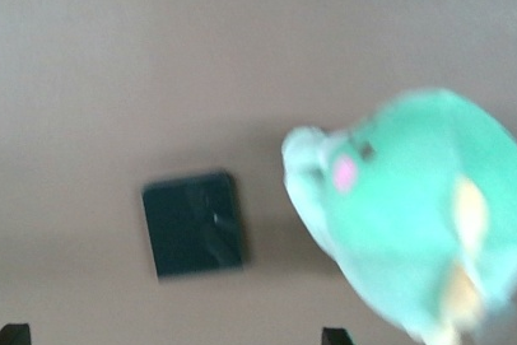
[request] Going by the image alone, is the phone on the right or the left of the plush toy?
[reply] left
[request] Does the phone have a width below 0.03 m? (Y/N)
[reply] N
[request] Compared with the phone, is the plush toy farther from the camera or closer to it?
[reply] closer
